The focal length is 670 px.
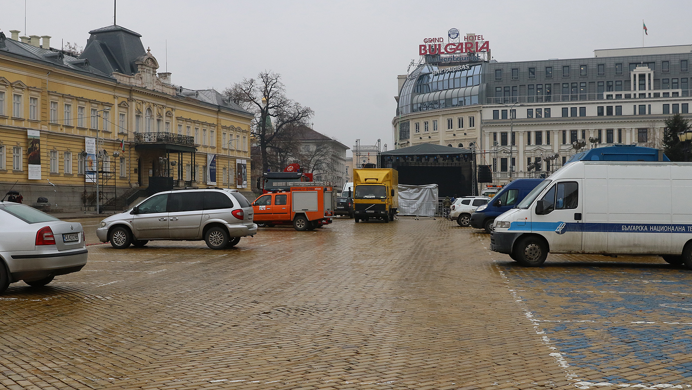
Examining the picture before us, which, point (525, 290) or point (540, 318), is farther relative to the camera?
point (525, 290)

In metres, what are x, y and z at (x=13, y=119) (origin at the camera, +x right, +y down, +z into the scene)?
(-24.23, -5.53, 48.43)

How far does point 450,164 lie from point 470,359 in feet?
150

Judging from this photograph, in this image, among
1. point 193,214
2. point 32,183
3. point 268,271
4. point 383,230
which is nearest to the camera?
point 268,271

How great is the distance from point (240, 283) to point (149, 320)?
3766 mm

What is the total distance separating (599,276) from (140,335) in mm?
9617

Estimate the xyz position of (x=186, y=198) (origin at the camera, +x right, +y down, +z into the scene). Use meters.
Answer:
(-4.70, 0.09, 19.59)

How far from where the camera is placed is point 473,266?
51.0ft

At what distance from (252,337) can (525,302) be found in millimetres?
4603

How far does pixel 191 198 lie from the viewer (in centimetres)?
1962

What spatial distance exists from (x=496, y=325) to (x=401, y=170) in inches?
1747

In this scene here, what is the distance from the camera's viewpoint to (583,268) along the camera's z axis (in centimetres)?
1512

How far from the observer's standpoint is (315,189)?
30686mm

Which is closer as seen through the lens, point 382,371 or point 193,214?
point 382,371

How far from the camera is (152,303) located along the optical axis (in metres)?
9.85

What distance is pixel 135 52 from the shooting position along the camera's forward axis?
6476cm

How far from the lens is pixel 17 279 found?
34.1ft

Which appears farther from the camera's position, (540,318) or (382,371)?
(540,318)

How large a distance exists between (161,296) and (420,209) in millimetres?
41300

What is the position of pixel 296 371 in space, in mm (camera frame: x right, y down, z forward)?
(-447, 1599, 6058)

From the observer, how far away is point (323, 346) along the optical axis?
23.2 ft

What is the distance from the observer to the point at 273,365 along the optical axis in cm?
626

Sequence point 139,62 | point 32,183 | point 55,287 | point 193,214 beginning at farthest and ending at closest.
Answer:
point 139,62
point 32,183
point 193,214
point 55,287
